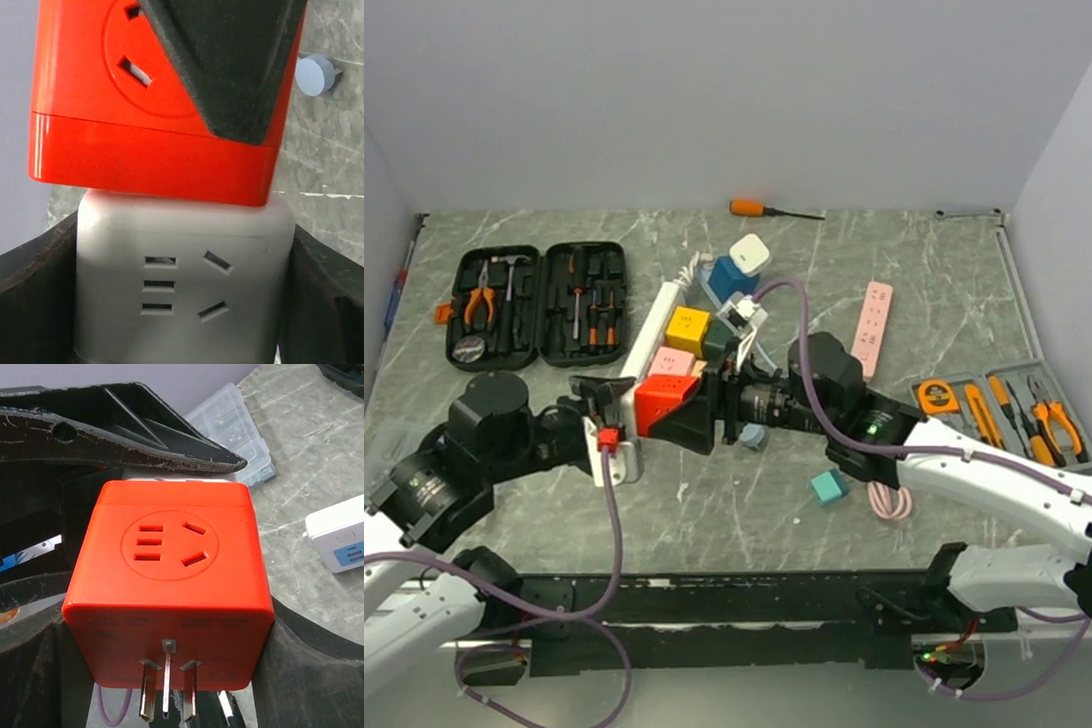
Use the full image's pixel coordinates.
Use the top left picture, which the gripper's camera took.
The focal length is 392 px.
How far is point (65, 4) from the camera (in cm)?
8.3
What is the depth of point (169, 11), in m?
0.07
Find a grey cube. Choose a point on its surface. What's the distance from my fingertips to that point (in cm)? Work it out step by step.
Where the fingertips would meet: pixel (186, 216), depth: about 14.9 cm
Grey cube: pixel (182, 304), depth: about 10.3 cm
Ahead = object depth - fingertip depth = 10.3 - 14.9 = -4.6 cm
Right of the fingertips: about 0.1 cm
Down from the fingertips: about 1.8 cm
Distance = sqrt(ahead^2 + right^2 + down^2) = sqrt((-4.6)^2 + 0.1^2 + 1.8^2) = 4.9 cm
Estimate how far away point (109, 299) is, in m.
0.10
